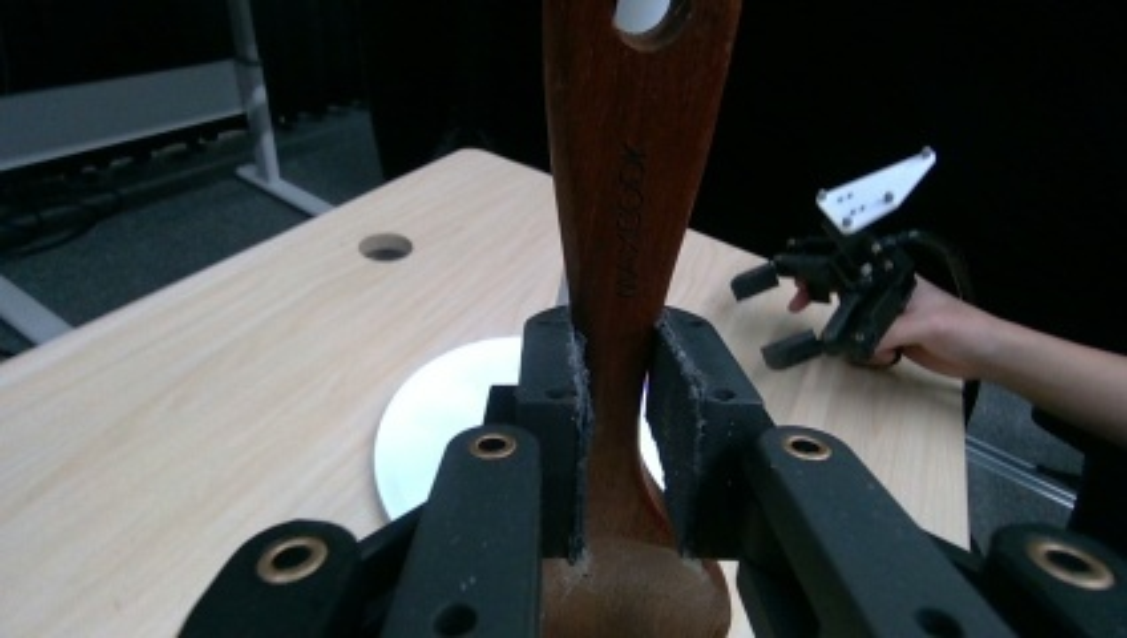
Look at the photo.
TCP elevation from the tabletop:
0.24 metres
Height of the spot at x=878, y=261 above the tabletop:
0.12 metres
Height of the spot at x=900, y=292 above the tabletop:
0.11 metres
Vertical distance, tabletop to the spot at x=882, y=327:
0.08 metres
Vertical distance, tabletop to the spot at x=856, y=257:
0.11 metres
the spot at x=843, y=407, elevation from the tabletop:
0.00 metres
